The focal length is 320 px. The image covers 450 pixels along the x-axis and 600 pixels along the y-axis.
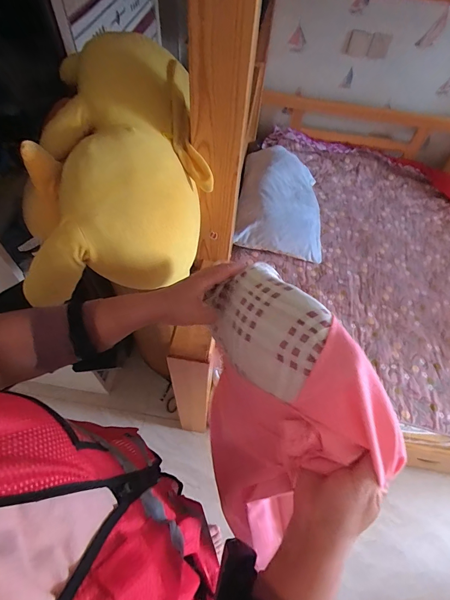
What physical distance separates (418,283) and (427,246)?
22.5 cm

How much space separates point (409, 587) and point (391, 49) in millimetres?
2109

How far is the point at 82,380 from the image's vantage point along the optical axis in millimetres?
1309

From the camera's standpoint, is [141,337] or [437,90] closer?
[141,337]

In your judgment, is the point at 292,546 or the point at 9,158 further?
the point at 9,158

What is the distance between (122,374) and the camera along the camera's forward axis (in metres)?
1.367

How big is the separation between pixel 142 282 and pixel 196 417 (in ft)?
3.012

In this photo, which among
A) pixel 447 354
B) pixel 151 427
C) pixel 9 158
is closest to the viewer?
pixel 9 158

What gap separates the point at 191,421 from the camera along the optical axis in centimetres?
134.7

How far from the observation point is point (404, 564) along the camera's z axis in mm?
1122

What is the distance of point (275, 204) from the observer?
1317mm

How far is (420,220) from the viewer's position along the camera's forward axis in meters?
1.508

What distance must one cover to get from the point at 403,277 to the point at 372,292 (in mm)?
169

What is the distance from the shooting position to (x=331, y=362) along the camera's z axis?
1.051 feet

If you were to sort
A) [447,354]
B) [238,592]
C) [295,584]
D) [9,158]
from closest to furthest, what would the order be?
1. [295,584]
2. [238,592]
3. [9,158]
4. [447,354]

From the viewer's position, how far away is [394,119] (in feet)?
5.470

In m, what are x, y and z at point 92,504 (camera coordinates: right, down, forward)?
(-0.112, 0.171, 0.272)

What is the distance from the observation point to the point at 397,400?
1.080m

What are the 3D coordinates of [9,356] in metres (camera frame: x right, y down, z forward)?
(-0.273, 0.071, 0.410)

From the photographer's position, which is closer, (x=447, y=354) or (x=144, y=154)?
(x=144, y=154)

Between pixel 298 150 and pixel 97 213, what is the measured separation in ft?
4.959

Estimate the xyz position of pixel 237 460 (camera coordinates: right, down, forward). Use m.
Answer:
(0.018, 0.232, 0.468)

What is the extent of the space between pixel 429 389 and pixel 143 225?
3.578 feet
